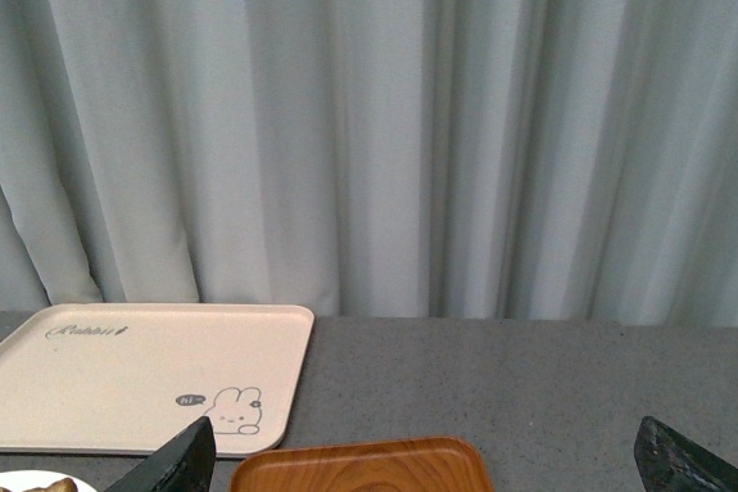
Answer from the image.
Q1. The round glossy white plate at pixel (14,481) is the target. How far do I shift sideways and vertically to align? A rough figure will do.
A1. 0.30m left; 0.26m down

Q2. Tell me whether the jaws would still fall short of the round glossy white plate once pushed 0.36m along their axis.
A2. no

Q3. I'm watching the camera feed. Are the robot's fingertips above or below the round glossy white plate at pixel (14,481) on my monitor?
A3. above

